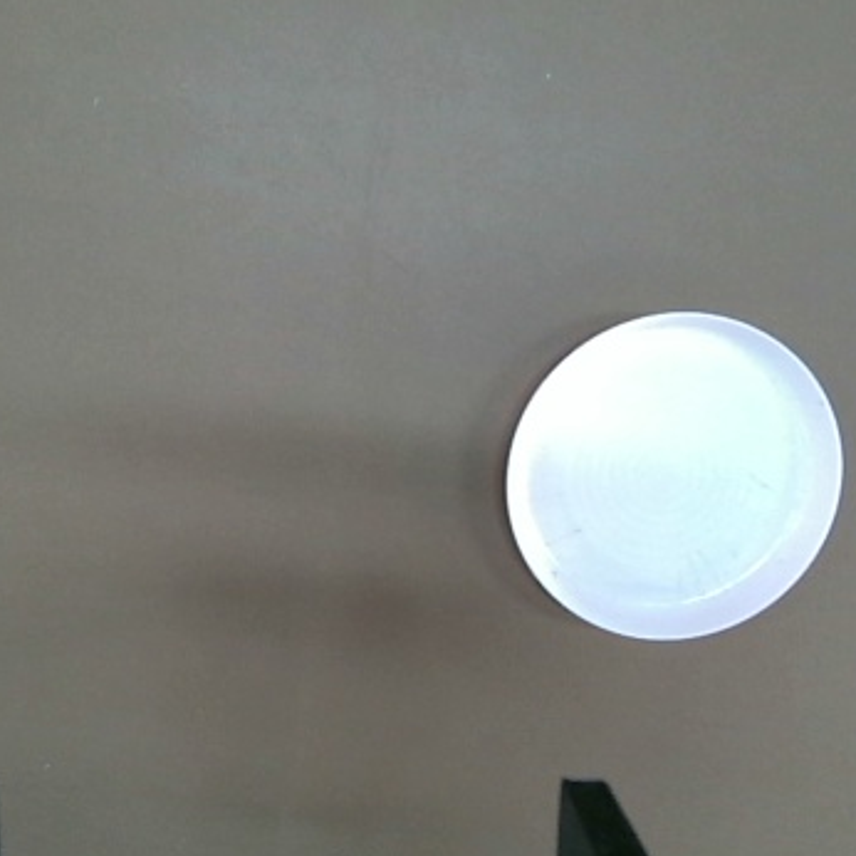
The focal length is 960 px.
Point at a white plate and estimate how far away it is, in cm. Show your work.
Location: (676, 456)
Opposite edges: (508, 477), (839, 477)
Size in the image = 839 - 508 = 331 px
True size ≈ 18.6 cm
Distance = focal length × true size / size in the image = 960 × 18.6 / 331 = 53.9 cm
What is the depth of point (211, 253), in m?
0.527
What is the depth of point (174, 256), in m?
0.528
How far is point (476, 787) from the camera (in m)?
0.585
